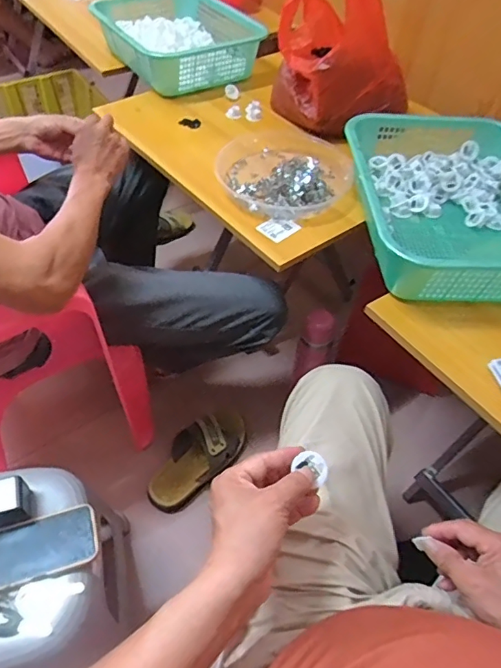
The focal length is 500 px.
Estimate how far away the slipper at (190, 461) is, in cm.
105.1
